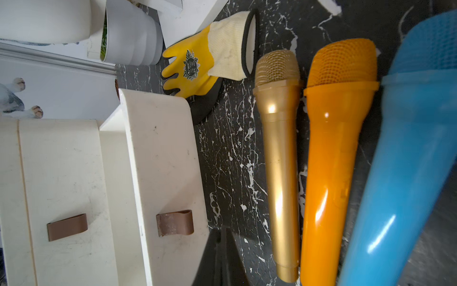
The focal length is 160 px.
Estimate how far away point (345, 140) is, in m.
0.128
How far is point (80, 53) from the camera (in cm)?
62.7
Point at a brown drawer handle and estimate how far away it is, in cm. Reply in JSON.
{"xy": [72, 225], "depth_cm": 20.2}
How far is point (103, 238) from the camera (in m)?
0.223
